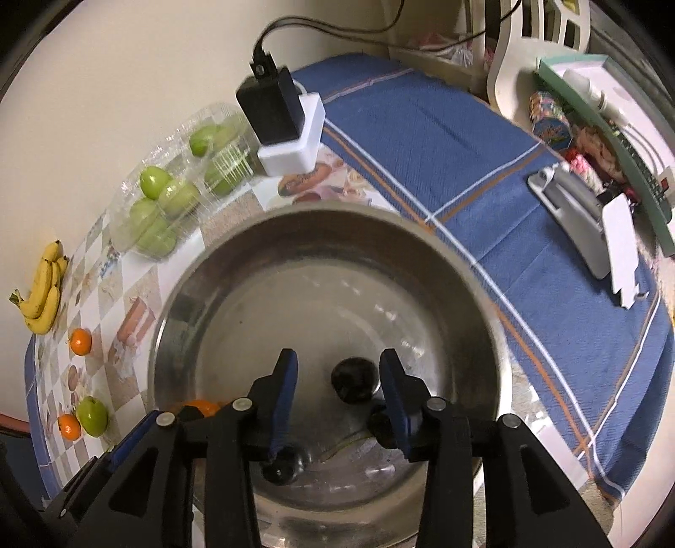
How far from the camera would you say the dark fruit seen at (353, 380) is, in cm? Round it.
approximately 13 centimetres
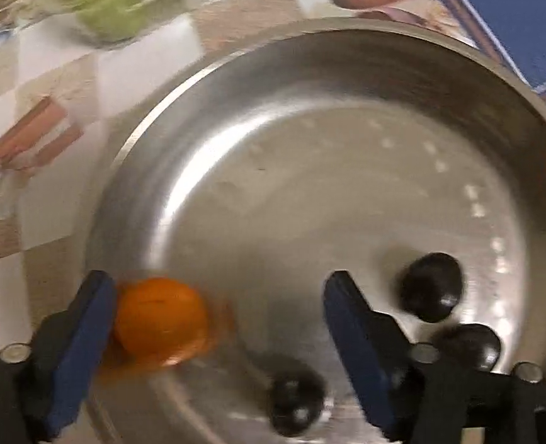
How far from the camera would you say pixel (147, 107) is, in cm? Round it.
approximately 16 centimetres
